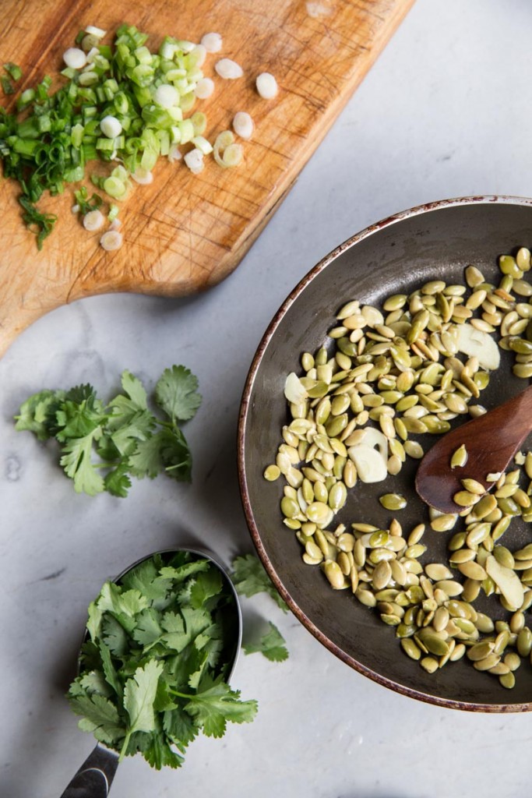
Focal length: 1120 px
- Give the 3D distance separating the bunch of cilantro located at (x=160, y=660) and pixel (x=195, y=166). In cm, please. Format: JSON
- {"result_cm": 24.0}
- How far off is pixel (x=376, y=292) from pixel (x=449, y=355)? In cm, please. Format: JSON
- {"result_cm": 4.9}
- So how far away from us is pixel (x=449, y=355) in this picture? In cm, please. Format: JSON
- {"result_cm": 56.8}
